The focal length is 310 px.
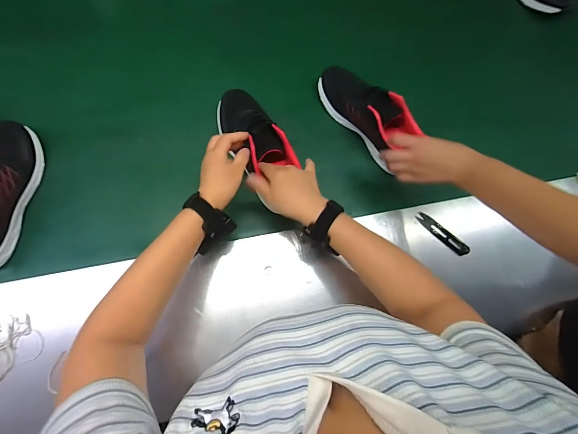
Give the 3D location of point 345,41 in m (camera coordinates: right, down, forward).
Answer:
(0.136, -0.425, 0.716)

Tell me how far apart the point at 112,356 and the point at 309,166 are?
36.7cm

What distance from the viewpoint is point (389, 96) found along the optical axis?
56.9cm

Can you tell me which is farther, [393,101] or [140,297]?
[393,101]

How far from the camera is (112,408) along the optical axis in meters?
0.255

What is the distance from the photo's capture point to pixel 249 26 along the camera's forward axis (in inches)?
30.72

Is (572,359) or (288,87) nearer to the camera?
(572,359)

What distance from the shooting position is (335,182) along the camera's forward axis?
60.6 centimetres

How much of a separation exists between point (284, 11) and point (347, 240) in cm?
66.3

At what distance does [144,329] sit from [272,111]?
0.629 meters

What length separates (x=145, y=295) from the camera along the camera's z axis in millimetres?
362

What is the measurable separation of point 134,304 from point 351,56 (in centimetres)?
68.6

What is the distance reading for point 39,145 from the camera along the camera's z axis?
0.544 m

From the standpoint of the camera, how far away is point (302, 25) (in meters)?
0.753

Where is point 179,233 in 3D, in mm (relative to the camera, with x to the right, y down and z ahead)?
(-141, 20, 389)

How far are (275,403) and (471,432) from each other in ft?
0.407

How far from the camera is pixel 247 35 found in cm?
78.6

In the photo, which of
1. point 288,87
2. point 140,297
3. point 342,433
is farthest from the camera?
point 288,87

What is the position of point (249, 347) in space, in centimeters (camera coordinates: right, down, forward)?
(-3.6, 11.4, 27.9)

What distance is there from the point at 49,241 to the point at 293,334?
0.491 m

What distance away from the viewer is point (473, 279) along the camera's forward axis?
0.555 meters

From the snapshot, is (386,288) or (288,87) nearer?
(386,288)

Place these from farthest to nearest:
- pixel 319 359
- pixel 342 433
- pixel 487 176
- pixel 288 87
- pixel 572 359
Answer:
pixel 288 87
pixel 572 359
pixel 487 176
pixel 319 359
pixel 342 433
